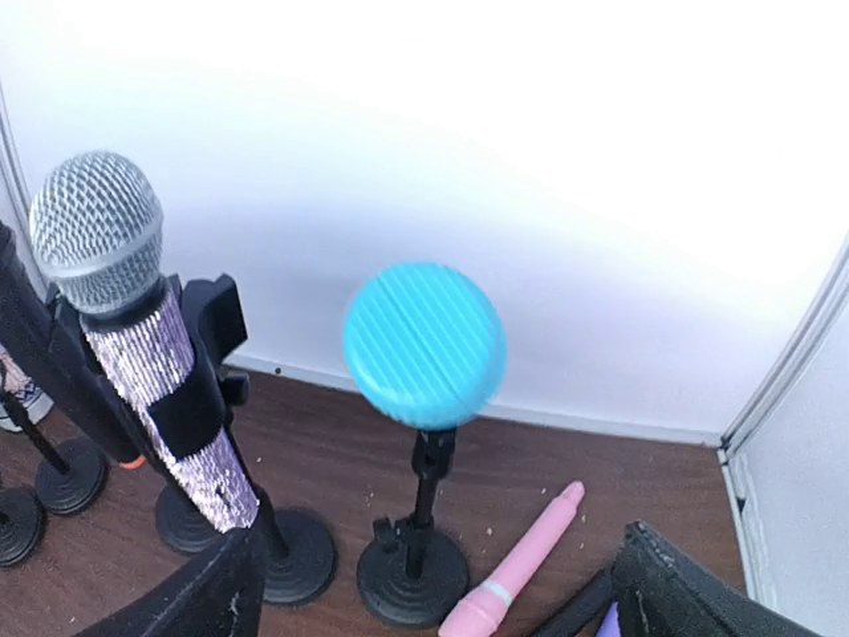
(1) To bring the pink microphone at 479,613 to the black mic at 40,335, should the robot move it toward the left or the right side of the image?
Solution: left
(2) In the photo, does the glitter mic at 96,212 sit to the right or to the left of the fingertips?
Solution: left
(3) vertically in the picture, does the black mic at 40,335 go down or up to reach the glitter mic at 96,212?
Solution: up
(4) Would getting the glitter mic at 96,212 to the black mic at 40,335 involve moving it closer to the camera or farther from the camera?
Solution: farther
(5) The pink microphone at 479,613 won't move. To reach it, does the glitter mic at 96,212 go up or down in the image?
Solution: down
